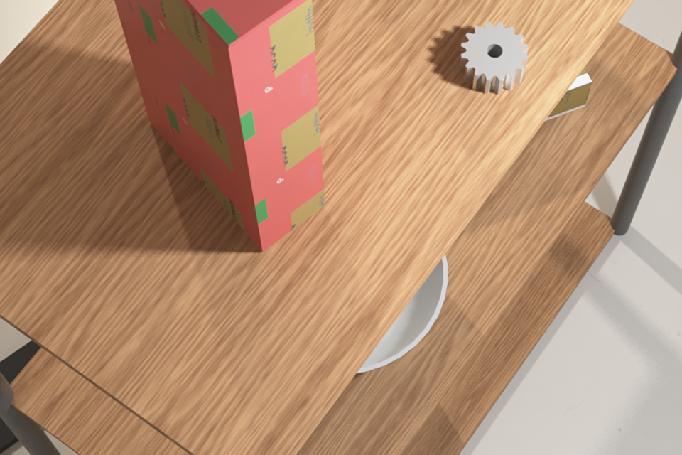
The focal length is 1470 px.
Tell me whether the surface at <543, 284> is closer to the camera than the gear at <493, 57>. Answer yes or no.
No
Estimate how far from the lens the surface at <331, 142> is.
0.737 metres
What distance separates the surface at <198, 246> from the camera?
0.716 metres
